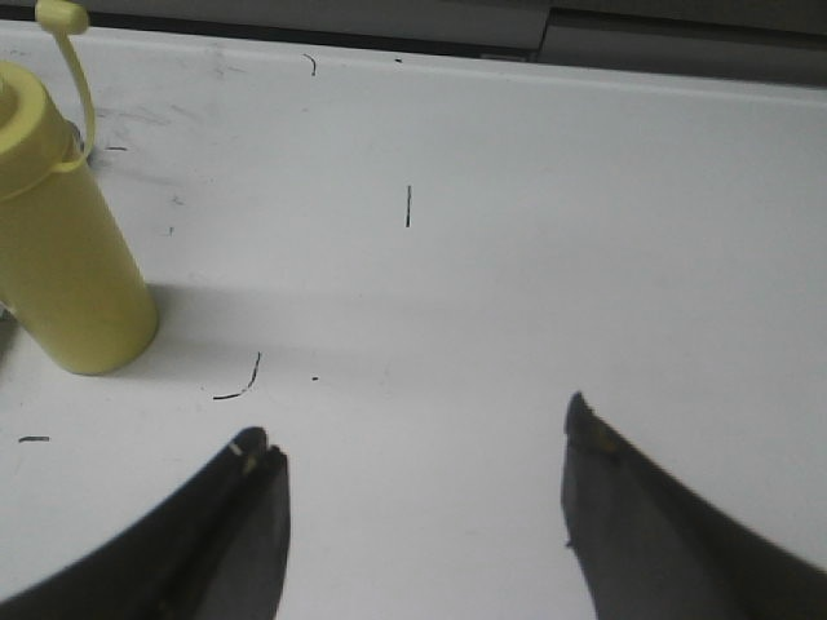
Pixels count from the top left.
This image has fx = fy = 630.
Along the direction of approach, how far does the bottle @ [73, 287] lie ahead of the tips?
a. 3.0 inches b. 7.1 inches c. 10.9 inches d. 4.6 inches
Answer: b
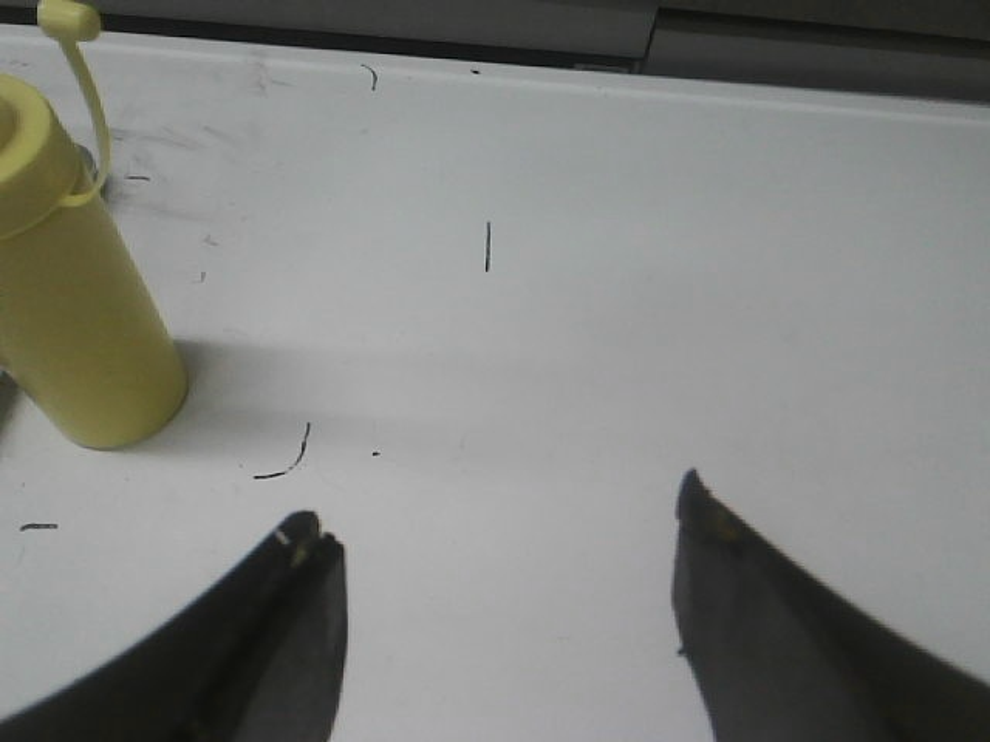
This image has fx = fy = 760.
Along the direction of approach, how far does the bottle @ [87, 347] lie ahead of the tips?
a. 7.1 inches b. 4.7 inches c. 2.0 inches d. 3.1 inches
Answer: a
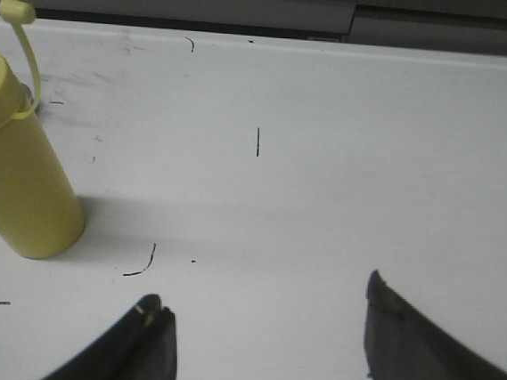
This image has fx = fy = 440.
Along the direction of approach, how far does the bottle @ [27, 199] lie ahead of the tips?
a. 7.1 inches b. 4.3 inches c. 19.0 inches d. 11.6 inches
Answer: a
